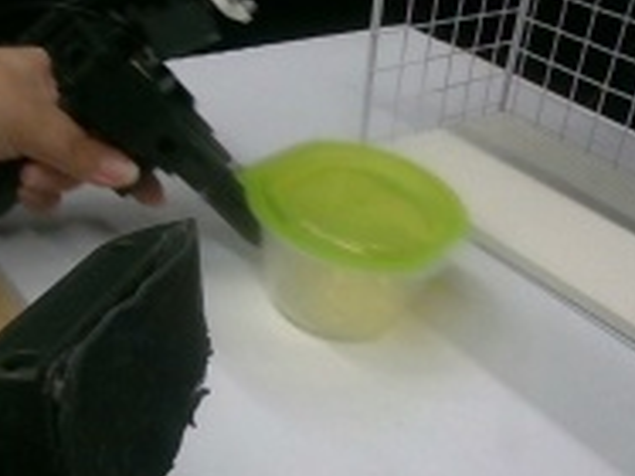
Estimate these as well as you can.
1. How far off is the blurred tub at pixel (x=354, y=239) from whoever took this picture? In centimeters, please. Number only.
34.0
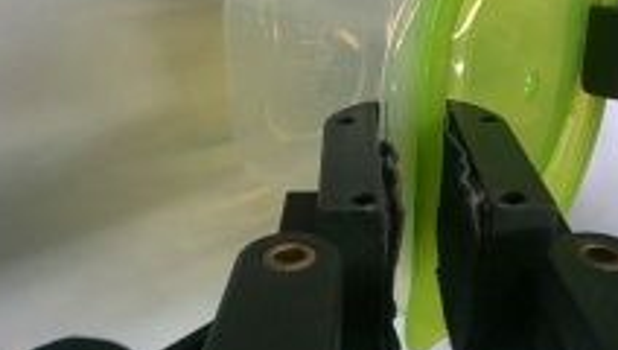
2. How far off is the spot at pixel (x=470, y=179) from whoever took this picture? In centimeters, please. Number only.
8.4
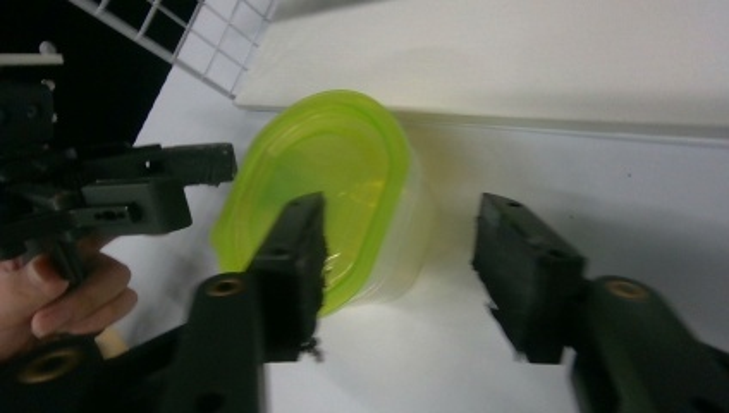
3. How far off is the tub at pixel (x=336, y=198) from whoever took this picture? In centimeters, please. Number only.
15.7
